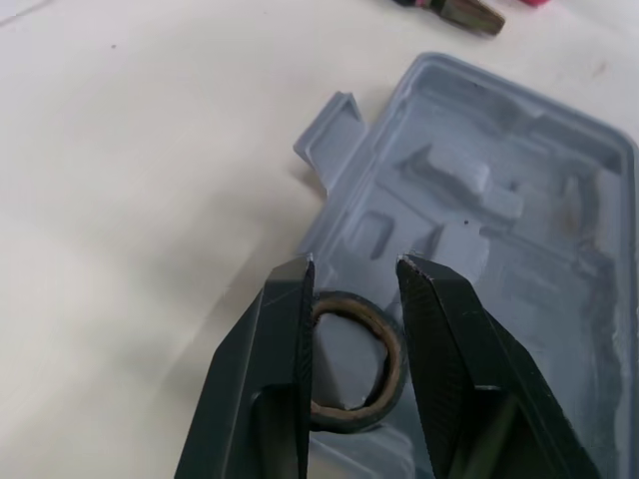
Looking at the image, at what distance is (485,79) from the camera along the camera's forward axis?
20.4cm

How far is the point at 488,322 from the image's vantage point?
0.067 metres

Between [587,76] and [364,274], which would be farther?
[587,76]

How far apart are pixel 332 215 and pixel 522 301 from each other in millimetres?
81

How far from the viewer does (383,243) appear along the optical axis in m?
0.151

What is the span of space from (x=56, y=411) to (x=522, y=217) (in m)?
0.186

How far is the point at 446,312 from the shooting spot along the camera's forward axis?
6.9 cm

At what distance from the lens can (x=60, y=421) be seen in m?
0.109

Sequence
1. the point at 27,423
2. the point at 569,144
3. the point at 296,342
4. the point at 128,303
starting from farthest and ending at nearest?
1. the point at 569,144
2. the point at 128,303
3. the point at 27,423
4. the point at 296,342

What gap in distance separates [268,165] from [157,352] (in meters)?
0.090

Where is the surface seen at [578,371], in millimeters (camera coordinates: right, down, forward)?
(91, 47, 137)

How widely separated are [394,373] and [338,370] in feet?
0.056

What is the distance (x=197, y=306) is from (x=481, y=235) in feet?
0.380

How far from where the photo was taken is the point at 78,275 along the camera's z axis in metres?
0.133

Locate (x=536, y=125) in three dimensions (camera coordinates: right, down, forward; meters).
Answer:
(0.113, -0.060, 0.203)

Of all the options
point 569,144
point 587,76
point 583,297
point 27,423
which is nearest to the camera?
point 27,423

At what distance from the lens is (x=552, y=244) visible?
0.544ft

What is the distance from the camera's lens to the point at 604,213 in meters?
0.172

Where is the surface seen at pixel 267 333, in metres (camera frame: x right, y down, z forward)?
(-0.009, 0.016, 0.066)

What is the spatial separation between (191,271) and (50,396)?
0.180 ft

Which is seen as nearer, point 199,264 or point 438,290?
point 438,290

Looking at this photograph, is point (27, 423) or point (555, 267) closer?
point (27, 423)

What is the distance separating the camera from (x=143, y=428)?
0.112 m
